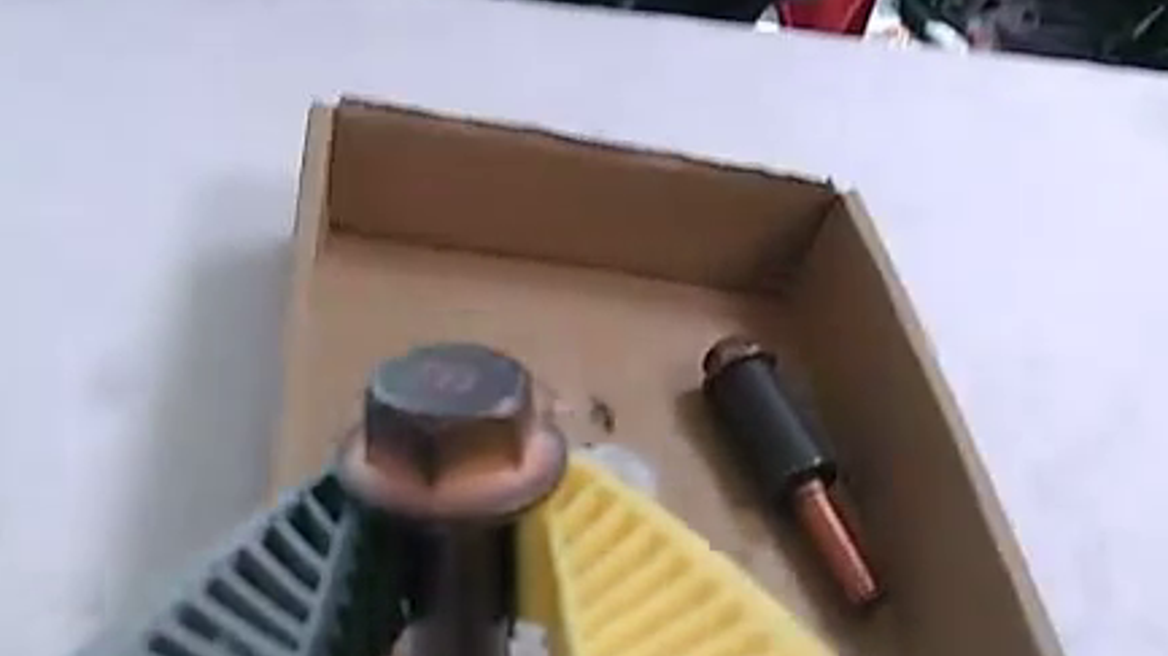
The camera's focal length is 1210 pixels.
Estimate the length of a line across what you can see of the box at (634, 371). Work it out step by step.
Physical size ≈ 16.2 cm
Edges: (298, 229), (1008, 530)
Apparent size = sqrt((1008 - 298)^2 + (530 - 229)^2) = 771 px
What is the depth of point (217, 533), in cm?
25.7
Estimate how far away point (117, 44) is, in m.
0.384
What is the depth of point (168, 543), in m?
0.252
